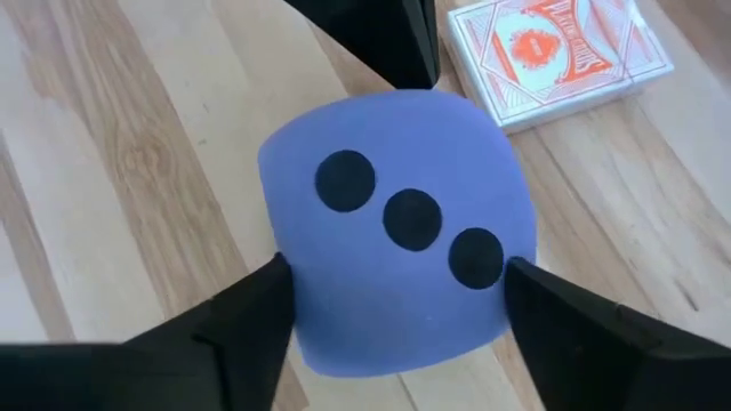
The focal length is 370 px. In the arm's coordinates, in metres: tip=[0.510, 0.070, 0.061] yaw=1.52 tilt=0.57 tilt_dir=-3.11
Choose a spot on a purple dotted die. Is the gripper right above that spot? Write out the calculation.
Purple dotted die: at (402, 215)
Where the gripper would land: (401, 270)
Error right in the image ≈ 0.000 m
Error up in the image ≈ 0.014 m
Image right, in the arm's axes = (cos(yaw), sin(yaw)) = (cos(1.52), sin(1.52)) = (0.051, 0.999)
Image up, in the arm's axes = (-sin(yaw), cos(yaw)) = (-0.999, 0.051)
Move = error right × image right + error up × image up = 0.000 × (0.051, 0.999) + 0.014 × (-0.999, 0.051) = (-0.014, 0.001) m
New position = tip + move = (0.510, 0.070) + (-0.014, 0.001) = (0.496, 0.071) m
Length of the move = √((-0.014)² + 0.001²) = 0.014 m
Lined up (within 0.02 m)? 0.014 < 0.02, so yes
